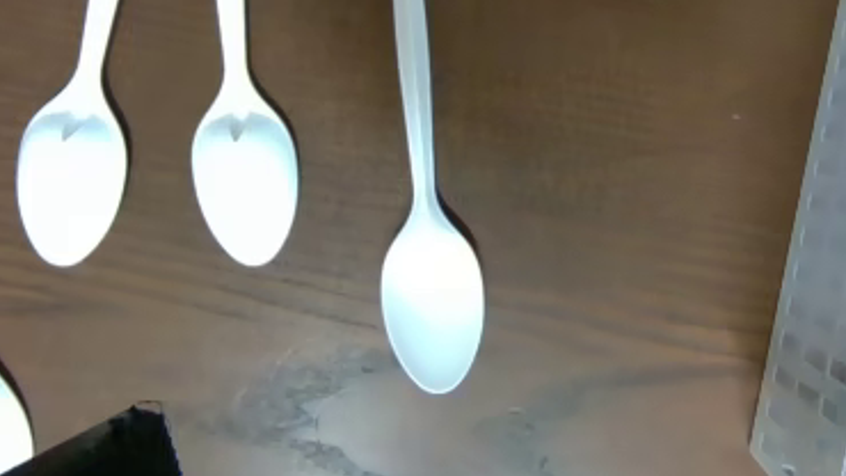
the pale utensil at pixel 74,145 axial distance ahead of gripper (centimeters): 17.4
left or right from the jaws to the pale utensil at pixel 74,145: left
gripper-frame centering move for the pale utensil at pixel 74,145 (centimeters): left by 15.8 and down by 3.0
